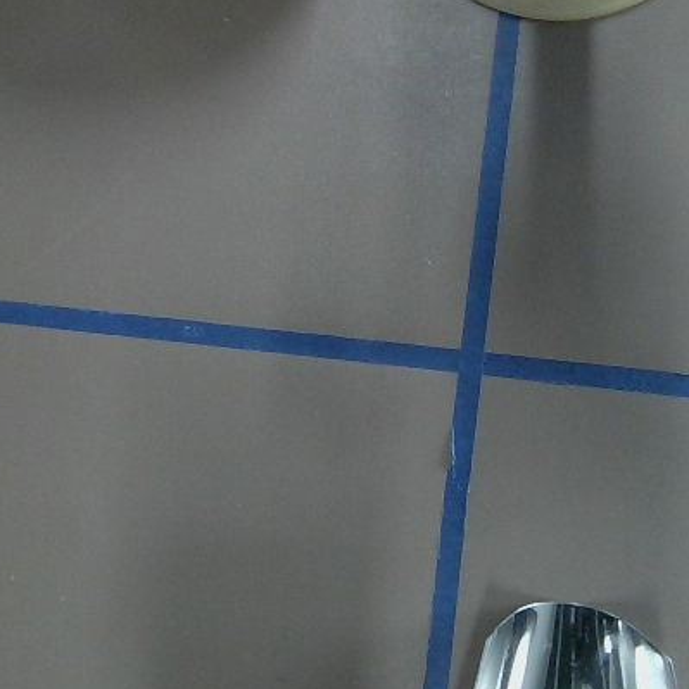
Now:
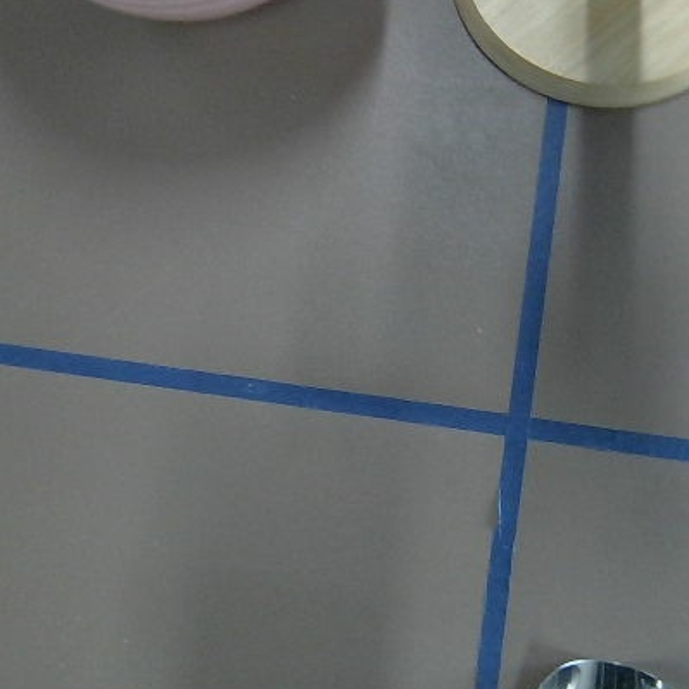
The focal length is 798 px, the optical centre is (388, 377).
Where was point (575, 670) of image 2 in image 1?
[532, 614]
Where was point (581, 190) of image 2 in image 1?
[534, 110]
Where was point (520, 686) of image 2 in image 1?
[477, 631]
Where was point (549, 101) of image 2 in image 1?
[500, 14]
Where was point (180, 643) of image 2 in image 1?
[123, 598]
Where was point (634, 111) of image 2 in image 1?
[591, 23]
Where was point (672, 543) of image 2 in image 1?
[634, 479]
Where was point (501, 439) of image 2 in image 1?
[454, 376]
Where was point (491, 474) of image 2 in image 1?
[444, 413]
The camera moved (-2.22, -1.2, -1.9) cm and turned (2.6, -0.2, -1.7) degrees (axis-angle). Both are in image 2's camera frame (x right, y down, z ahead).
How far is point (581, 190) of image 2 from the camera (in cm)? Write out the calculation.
Same point in image 1: (534, 110)
Lens distortion: small
Corrected for the turn = (534, 110) rotated by (-2.6, 0.2, 1.7) degrees = (542, 154)
Disparity in x = 542 - 581 = -39 px
Pixels from centre = 542 - 388 = 154 px
Depth = (focal length × move right - pixels from centre × move ahead) / disparity = (798 × (-2.22) - 154 × (-1.9)) / (-39) = (-1771.56 - (-292.6)) / (-39) = -1478.96 / (-39) = 37.9 cm
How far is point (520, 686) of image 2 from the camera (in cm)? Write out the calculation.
Same point in image 1: (477, 631)
Lens distortion: small
Corrected for the turn = (477, 631) rotated by (-2.6, 0.2, 1.7) degrees = (473, 674)
Disparity in x = 473 - 520 = -47 px
Pixels from centre = 473 - 388 = 85 px
Depth = (focal length × move right - pixels from centre × move ahead) / disparity = (798 × (-2.22) - 85 × (-1.9)) / (-47) = (-1771.56 - (-161.5)) / (-47) = -1610.06 / (-47) = 34.3 cm
